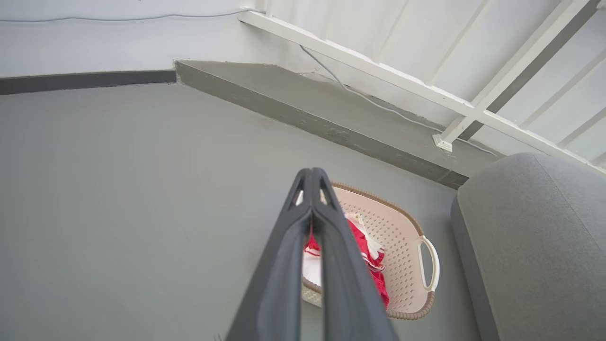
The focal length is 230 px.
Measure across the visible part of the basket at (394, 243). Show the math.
Actual span ≈ 23.4 cm
Edge pixels: (374, 195), (425, 314)
Apparent span = sqrt((425 - 374)^2 + (314 - 195)^2) = 129 px
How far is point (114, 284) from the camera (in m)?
0.38
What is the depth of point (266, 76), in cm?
85.1
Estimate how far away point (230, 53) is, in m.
0.81
